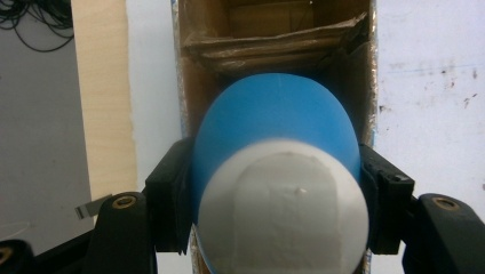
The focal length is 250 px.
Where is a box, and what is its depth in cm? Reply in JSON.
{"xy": [305, 38], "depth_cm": 14.4}
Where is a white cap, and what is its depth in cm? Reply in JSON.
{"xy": [284, 219], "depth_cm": 5.7}
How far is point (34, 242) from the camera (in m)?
1.120
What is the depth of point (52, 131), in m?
1.069
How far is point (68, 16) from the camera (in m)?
1.018
